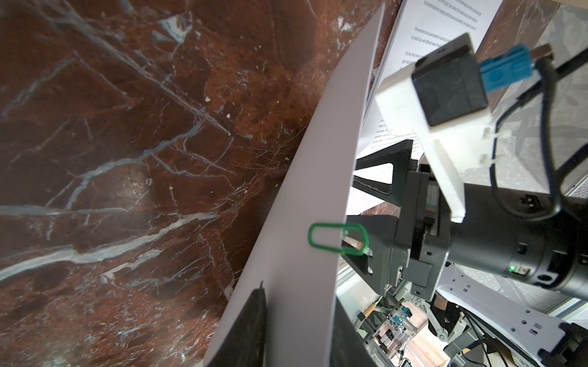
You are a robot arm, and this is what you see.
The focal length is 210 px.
Q: Find the distance between the spot at pixel [464, 145] and the camera. (Unit: cm)
A: 11.7 centimetres
Q: what is distance of the spot at pixel [427, 295] to the camera
(Unit: cm)
A: 14.3 centimetres
Q: Find the real distance, not the image one, between the spot at pixel [464, 145] and the spot at pixel [427, 295]. (Unit: cm)
A: 9.7 centimetres
Q: Looking from the camera, how much further away is the spot at pixel [96, 298] than the spot at pixel [218, 62] in cm?
A: 2.7 centimetres
Q: Is the distance from the camera to the spot at pixel [268, 120] greater than the distance to the spot at pixel [160, 20]?
A: Yes
Q: Give me the depth of the spot at pixel [287, 103]. (Unit: cm)
A: 15.4 centimetres
